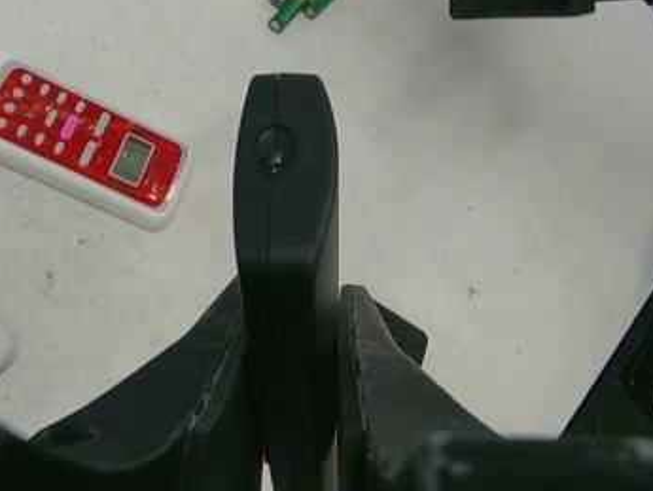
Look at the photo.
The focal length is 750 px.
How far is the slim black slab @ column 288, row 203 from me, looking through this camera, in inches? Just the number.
3.6

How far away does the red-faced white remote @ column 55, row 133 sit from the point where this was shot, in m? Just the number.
0.368

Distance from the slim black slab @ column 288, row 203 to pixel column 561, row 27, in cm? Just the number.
61.1

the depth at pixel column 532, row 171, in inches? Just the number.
21.8

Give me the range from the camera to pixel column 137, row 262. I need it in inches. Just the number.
15.2

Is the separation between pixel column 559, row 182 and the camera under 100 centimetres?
yes

